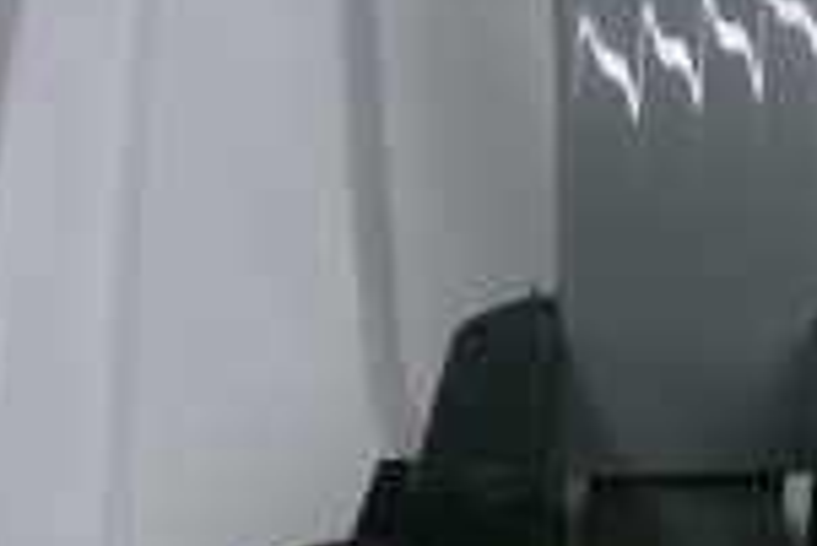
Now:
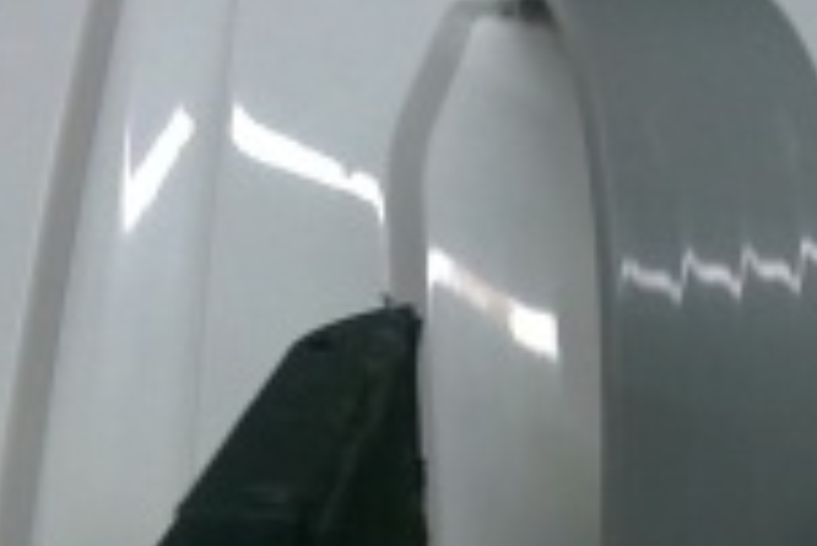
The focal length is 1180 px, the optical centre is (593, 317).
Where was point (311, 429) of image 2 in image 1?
on the gripper
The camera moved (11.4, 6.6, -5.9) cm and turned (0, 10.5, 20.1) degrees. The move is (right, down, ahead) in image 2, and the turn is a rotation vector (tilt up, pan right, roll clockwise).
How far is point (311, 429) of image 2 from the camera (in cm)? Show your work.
Match in image 1: it moves with the camera, so can't triangulate
Depth by eye ≈ 8.0 cm
